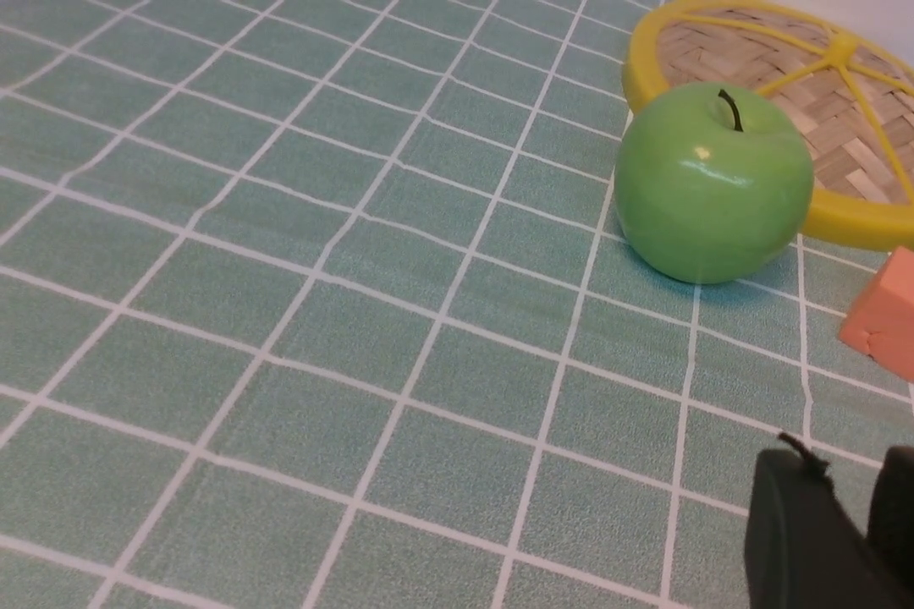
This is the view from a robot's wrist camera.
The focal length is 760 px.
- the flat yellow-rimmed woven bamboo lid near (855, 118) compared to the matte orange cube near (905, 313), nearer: matte orange cube
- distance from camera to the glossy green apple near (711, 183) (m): 0.284
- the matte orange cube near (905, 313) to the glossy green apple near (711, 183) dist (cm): 9.7
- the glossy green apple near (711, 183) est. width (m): 0.078
